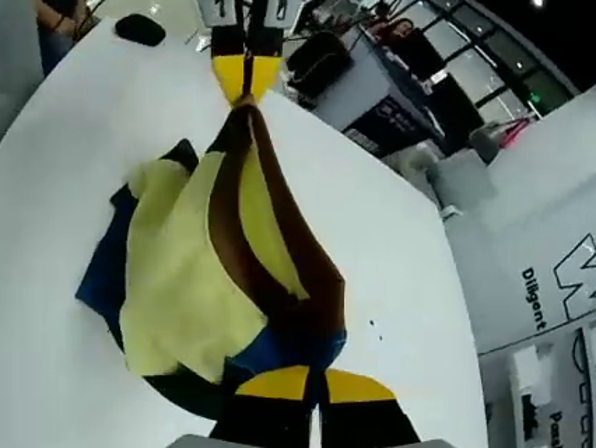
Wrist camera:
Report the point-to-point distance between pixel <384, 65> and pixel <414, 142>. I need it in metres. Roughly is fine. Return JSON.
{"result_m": 0.7}

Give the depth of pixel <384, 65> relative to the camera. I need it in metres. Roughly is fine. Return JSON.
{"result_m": 2.1}

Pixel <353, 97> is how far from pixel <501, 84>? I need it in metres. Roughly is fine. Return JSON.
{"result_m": 2.3}

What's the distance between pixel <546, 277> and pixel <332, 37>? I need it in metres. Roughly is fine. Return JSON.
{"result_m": 2.7}

